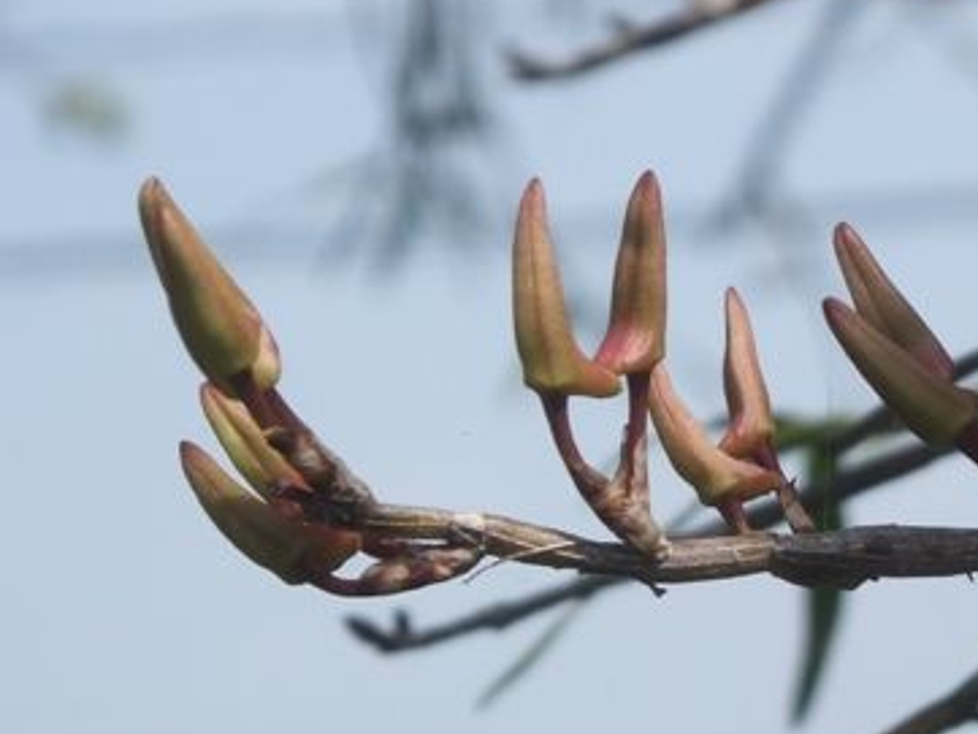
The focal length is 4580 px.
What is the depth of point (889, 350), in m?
0.499
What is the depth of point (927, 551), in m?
0.489
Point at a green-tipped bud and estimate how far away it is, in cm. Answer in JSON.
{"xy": [548, 312], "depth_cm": 49.8}
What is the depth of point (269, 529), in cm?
49.3
